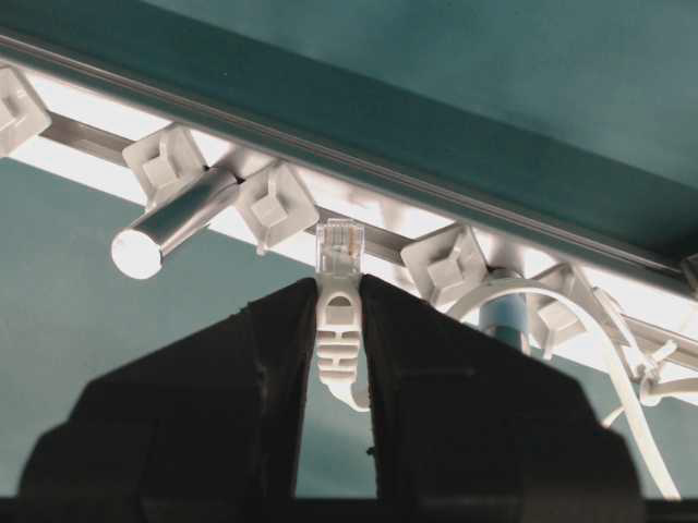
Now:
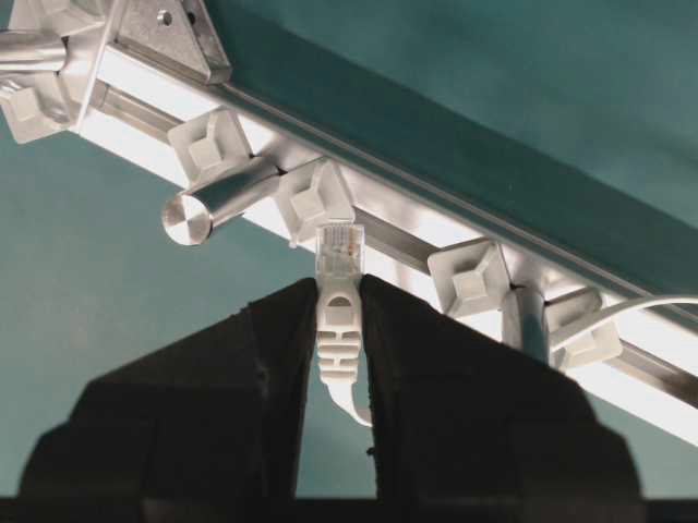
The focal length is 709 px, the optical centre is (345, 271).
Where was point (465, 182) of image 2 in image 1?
[183, 84]
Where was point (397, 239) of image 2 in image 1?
[103, 143]
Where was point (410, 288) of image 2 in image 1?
[121, 188]
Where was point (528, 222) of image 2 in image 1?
[247, 114]
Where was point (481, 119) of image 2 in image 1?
[182, 19]
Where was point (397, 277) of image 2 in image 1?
[108, 179]
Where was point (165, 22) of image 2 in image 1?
out of view
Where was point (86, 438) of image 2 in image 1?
on the gripper
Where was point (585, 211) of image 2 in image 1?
[293, 95]
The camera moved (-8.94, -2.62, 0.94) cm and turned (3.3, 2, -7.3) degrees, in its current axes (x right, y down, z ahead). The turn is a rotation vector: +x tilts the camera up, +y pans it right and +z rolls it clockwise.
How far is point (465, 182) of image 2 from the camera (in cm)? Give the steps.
In image 1: (183, 84)
Lens distortion: small
Corrected for the turn = (183, 84) rotated by (-3.3, -2, 7.3) degrees = (182, 105)
Shift in x = 182 - 465 = -283 px
Pixels from centre = 182 - 345 = -163 px
Depth = (focal length · move right - pixels from centre · move ahead) / shift = (709 · (-8.94) - (-163) · 0.94) / (-283) = (-6338.46 - (-153.22)) / (-283) = -6185.24 / (-283) = 21.9 cm
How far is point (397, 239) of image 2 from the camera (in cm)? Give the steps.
In image 1: (103, 143)
Lens distortion: small
Corrected for the turn = (103, 143) rotated by (-3.3, -2, 7.3) degrees = (93, 152)
Shift in x = 93 - 397 = -304 px
Pixels from centre = 93 - 345 = -252 px
Depth = (focal length · move right - pixels from centre · move ahead) / shift = (709 · (-8.94) - (-252) · 0.94) / (-304) = (-6338.46 - (-236.88)) / (-304) = -6101.58 / (-304) = 20.1 cm
